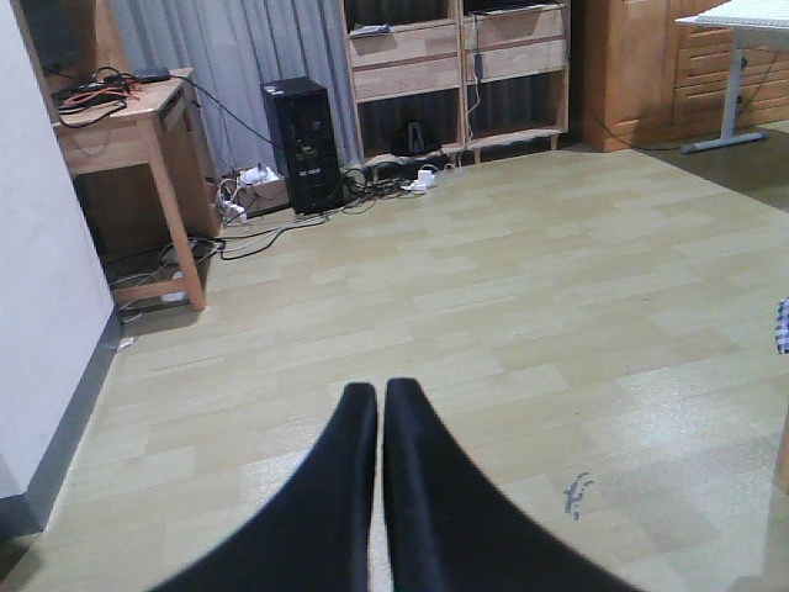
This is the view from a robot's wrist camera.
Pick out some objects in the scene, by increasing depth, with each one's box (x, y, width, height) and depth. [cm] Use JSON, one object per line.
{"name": "wooden desk", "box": [54, 79, 165, 232], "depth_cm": 216.1}
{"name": "black computer tower", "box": [261, 78, 85, 135], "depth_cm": 281.1}
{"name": "white power adapter", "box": [403, 165, 33, 27], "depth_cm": 317.4}
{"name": "wooden shelf unit", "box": [573, 0, 216, 150], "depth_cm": 318.7}
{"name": "wooden shelf unit", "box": [339, 0, 231, 164], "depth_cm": 320.8}
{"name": "black bag", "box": [390, 120, 51, 37], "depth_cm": 331.5}
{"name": "gray curtain", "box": [112, 0, 247, 174], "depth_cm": 333.1}

